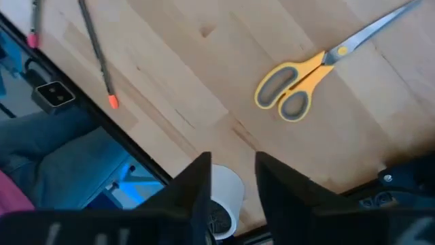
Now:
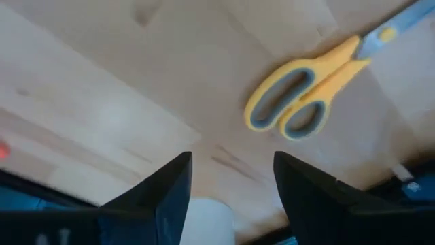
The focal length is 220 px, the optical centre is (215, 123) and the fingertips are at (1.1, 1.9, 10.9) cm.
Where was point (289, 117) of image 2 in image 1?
[284, 101]
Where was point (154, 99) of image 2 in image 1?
[204, 81]
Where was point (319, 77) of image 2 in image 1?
[301, 74]
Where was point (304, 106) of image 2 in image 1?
[294, 94]
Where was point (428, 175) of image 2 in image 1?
[399, 169]
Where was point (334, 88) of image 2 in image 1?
[313, 83]
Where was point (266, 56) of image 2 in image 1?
[269, 60]
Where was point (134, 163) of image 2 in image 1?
[183, 127]
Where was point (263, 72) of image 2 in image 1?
[267, 68]
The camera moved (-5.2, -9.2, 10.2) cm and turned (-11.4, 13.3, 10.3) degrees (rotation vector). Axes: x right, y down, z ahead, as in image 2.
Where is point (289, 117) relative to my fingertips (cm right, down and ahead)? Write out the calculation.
In image 1: (284, 101)
Lens distortion: small
With the camera's turn undone = (284, 101) rotated by (11.4, -13.3, -10.3) degrees = (224, 50)
Shift in y = 50 - 117 = -67 px
Pixels from centre = 50 - 123 = -73 px
Depth = (focal length × move down - pixels from centre × move ahead) / shift = (220 × (-9.2) - (-73) × 10.2) / (-67) = (-2024 - (-744.6)) / (-67) = -1279.4 / (-67) = 19.1 cm
Right of the camera = (x - centre x) × depth / focal length = (289 - 215) × 19.1 / 220 = 6.4 cm
Down from the camera = (y - centre y) × depth / focal length = (117 - 123) × 19.1 / 220 = -0.5 cm
Offset = (right, down, depth) - fingertips = (6.4, -0.5, 19.1) - (1.1, 1.9, 10.9) = (5.3, -2.4, 8.2) cm
Between the fingers? no
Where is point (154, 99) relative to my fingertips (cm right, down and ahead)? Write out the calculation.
In image 1: (204, 81)
Lens distortion: small
With the camera's turn undone = (204, 81) rotated by (11.4, -13.3, -10.3) degrees = (136, 38)
Shift in y = 38 - 99 = -61 px
Pixels from centre = 38 - 123 = -85 px
Depth = (focal length × move down - pixels from centre × move ahead) / shift = (220 × (-9.2) - (-85) × 10.2) / (-61) = (-2024 - (-867)) / (-61) = -1157 / (-61) = 19.0 cm
Right of the camera = (x - centre x) × depth / focal length = (154 - 215) × 19.0 / 220 = -5.3 cm
Down from the camera = (y - centre y) × depth / focal length = (99 - 123) × 19.0 / 220 = -2.1 cm
Offset = (right, down, depth) - fingertips = (-5.3, -2.1, 19.0) - (1.1, 1.9, 10.9) = (-6.4, -4.0, 8.1) cm
Between the fingers? no
